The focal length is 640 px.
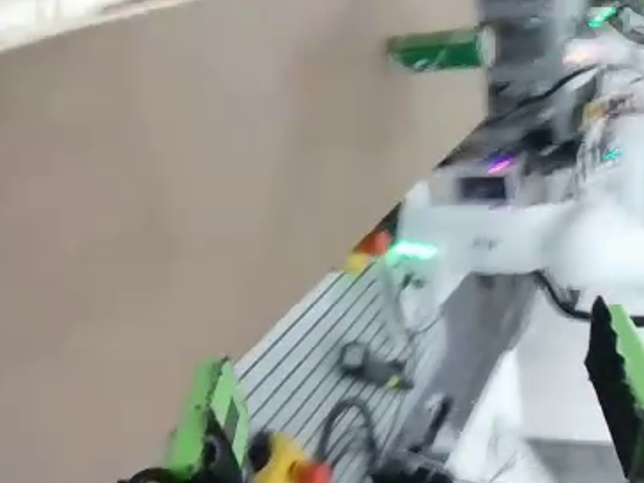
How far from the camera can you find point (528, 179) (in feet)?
9.881

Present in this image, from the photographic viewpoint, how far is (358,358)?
1.002m

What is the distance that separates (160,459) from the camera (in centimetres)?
50.1

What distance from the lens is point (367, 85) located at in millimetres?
762

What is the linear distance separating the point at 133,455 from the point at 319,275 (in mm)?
298

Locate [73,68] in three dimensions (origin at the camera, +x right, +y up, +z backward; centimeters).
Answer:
(-17.6, 11.7, -41.5)

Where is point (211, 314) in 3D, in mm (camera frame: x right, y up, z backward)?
(-97, -64, -555)

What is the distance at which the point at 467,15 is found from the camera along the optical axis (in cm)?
103.6

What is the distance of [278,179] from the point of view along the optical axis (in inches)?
24.63

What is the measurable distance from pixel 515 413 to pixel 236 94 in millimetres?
1178

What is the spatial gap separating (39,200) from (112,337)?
118 mm

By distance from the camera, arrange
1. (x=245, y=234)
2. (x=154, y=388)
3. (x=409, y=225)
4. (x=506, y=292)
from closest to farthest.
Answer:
(x=154, y=388), (x=245, y=234), (x=409, y=225), (x=506, y=292)

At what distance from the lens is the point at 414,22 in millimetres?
864

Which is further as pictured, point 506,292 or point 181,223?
point 506,292

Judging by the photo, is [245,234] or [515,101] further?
[515,101]

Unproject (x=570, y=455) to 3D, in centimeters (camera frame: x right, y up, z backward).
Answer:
(48.3, -43.4, -116.1)

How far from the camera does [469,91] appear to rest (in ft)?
3.480

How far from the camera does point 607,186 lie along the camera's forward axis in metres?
2.846

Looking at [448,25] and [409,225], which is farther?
[409,225]

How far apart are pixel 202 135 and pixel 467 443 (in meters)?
0.958

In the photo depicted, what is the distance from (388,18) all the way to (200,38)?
1.173ft

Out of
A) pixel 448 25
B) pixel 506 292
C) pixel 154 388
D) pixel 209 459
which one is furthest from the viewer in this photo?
pixel 506 292

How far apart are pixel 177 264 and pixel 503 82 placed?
8.141 ft
